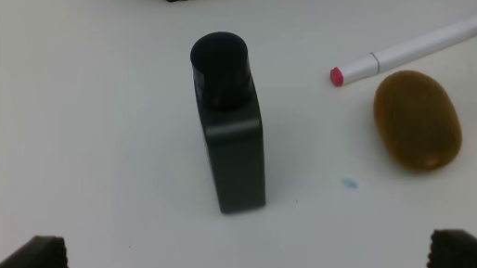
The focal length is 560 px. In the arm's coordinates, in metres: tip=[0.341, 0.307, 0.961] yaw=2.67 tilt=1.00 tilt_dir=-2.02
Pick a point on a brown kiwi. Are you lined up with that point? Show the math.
Brown kiwi: at (418, 121)
Where the gripper would land if it went straight down: below the picture
Gap right in the picture ~ 0.123 m
Gap up in the picture ~ 0.173 m
Picture right, in the arm's axes = (cos(yaw), sin(yaw)) = (cos(2.67), sin(2.67)) = (-0.891, 0.454)
Picture up, in the arm's axes = (-sin(yaw), cos(yaw)) = (-0.454, -0.891)
Move = gap right * picture right + gap up * picture up = 0.123 * (-0.891, 0.454) + 0.173 * (-0.454, -0.891) = (-0.188, -0.098) m
New position = tip + move = (0.341, 0.307) + (-0.188, -0.098) = (0.153, 0.209) m
Length of the move = sqrt((-0.188)**2 + (-0.098)**2) = 0.212 m
Lined up (within 0.02 m)? 0.212 >= 0.02, so no
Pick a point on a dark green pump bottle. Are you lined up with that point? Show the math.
Dark green pump bottle: at (227, 125)
Where the gripper would land if it went straight down: below the picture
Gap right in the picture ~ -0.008 m
Gap up in the picture ~ 0.131 m
Picture right, in the arm's axes = (cos(yaw), sin(yaw)) = (cos(2.67), sin(2.67)) = (-0.891, 0.454)
Picture up, in the arm's axes = (-sin(yaw), cos(yaw)) = (-0.454, -0.891)
Move = gap right * picture right + gap up * picture up = -0.008 * (-0.891, 0.454) + 0.131 * (-0.454, -0.891) = (-0.052, -0.120) m
New position = tip + move = (0.341, 0.307) + (-0.052, -0.120) = (0.289, 0.187) m
Length of the move = sqrt((-0.052)**2 + (-0.120)**2) = 0.131 m
Lined up (within 0.02 m)? 0.131 >= 0.02, so no
